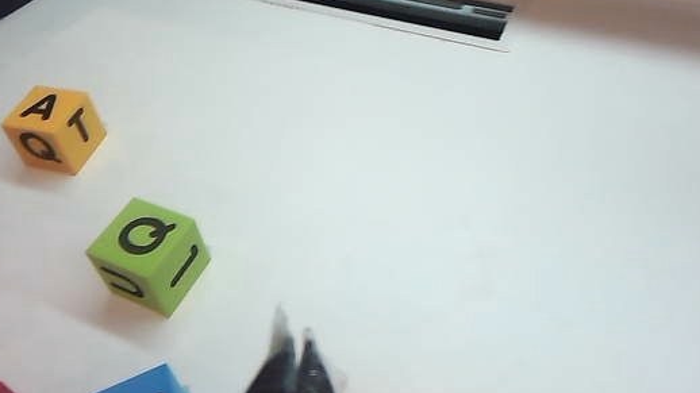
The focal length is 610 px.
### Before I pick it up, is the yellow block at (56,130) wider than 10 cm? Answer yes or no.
No.

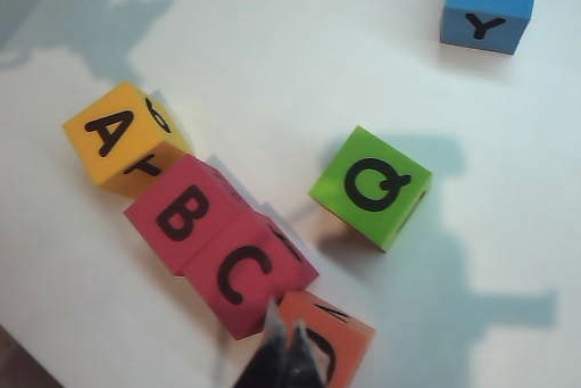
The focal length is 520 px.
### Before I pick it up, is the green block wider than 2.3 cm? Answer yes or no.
Yes.

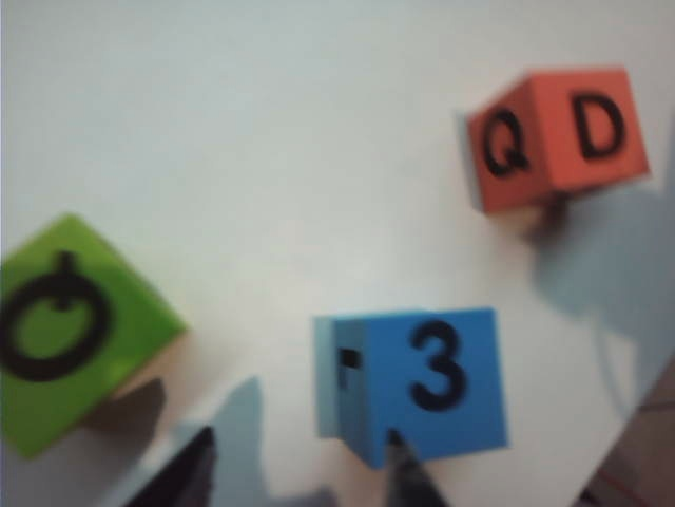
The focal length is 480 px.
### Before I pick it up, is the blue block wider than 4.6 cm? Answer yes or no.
Yes.

